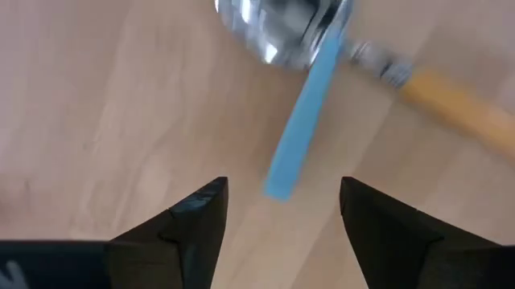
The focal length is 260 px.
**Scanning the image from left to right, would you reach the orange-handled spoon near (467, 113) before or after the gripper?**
After

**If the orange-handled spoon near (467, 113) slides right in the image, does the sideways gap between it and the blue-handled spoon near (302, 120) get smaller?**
No

